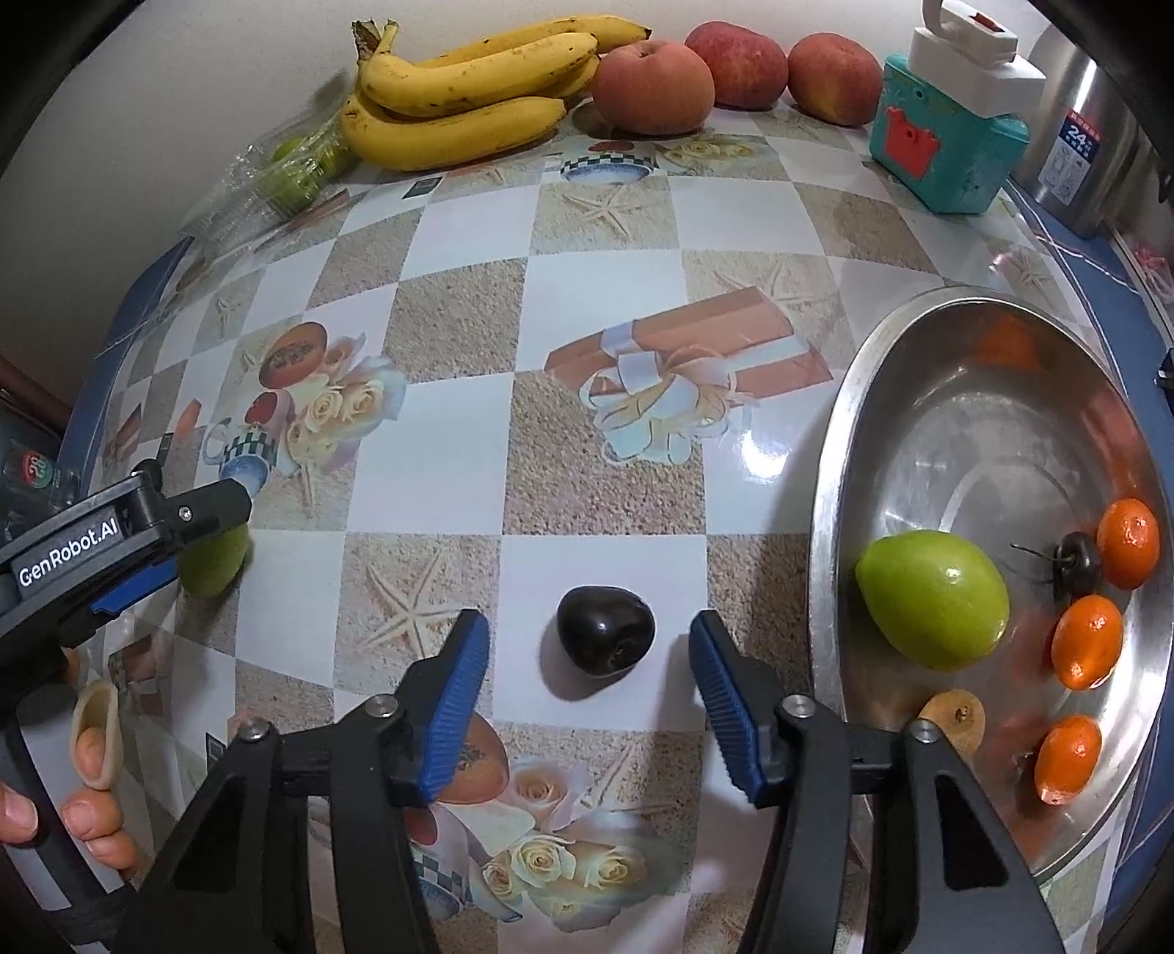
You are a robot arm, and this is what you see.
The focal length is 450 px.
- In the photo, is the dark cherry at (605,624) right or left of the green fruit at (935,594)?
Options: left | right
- left
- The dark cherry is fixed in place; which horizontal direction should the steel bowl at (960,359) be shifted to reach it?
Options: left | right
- left
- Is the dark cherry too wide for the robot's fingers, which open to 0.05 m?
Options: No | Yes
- No
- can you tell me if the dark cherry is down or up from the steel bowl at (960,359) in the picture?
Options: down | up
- down
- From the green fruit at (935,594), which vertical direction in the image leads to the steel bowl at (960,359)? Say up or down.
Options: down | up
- up
